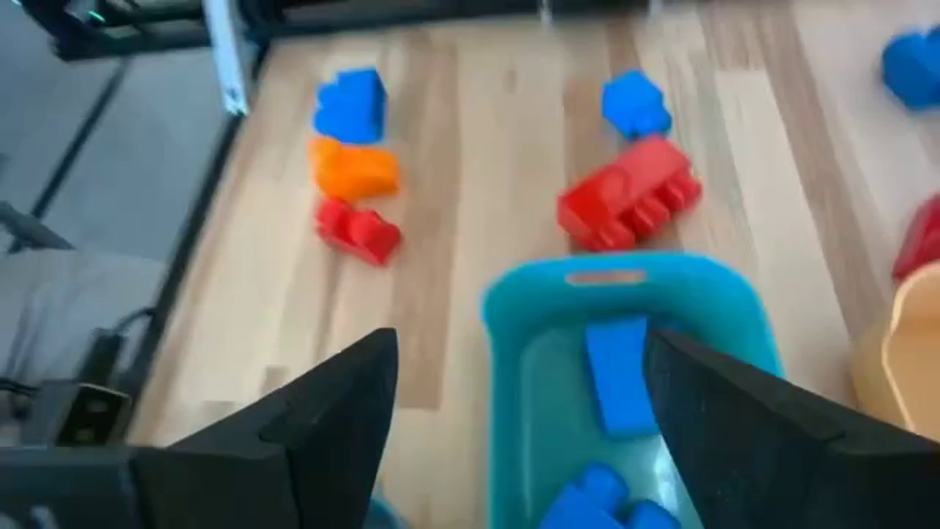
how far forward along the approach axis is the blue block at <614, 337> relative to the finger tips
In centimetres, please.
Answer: 16.0
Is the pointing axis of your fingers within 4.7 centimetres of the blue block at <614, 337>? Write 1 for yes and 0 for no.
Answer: 0
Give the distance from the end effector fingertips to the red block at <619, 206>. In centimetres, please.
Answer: 24.9
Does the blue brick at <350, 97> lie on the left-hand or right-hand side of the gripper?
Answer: left
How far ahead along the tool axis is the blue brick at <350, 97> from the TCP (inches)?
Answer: 14.2
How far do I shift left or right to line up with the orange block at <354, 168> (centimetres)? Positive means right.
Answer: -11.0
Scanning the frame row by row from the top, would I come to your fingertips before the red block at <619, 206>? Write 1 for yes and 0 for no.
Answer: 0
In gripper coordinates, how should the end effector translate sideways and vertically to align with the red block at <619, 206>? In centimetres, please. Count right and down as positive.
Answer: [8.9, 2.1]
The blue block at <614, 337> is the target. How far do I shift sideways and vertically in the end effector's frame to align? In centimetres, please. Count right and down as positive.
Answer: [7.3, 8.6]
